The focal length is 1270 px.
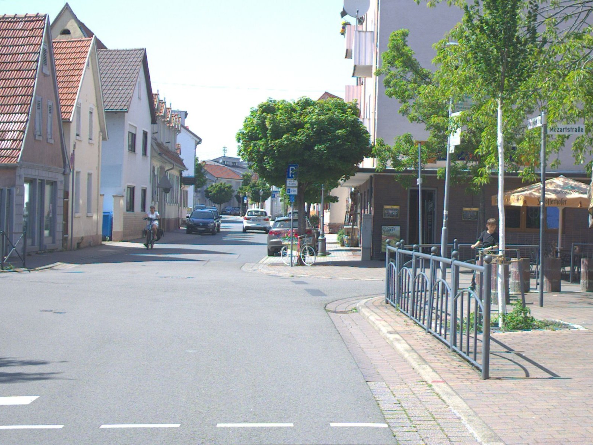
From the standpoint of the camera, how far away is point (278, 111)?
38328mm

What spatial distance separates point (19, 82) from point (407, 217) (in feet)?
42.1

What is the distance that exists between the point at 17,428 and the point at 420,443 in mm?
2715

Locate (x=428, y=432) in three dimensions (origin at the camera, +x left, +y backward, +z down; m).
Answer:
(-0.87, -8.38, 1.37)

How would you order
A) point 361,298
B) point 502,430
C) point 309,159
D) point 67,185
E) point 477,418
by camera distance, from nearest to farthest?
point 502,430 < point 477,418 < point 361,298 < point 309,159 < point 67,185

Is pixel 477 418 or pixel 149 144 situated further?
pixel 149 144

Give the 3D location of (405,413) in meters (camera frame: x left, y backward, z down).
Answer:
(-0.78, -9.12, 1.36)

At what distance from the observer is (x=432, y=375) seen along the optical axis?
11233 mm

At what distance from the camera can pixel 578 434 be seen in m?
8.19

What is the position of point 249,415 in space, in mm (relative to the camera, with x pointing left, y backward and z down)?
(333, -9097, 1371)

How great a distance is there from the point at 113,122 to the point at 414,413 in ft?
141

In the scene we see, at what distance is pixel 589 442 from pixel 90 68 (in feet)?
132

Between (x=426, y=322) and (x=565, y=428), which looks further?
(x=426, y=322)

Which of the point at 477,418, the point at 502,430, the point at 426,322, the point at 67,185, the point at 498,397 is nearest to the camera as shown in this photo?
the point at 502,430

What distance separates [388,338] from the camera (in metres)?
15.4

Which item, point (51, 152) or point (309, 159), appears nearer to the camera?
point (309, 159)

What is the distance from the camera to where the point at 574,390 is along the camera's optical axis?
10.1 m

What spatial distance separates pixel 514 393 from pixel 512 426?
148cm

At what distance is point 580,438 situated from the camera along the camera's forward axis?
26.2 feet

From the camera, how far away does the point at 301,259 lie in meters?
39.1

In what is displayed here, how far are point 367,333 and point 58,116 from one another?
88.3 feet

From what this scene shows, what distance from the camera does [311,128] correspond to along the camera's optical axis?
37.4 meters

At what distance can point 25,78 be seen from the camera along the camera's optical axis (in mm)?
39617
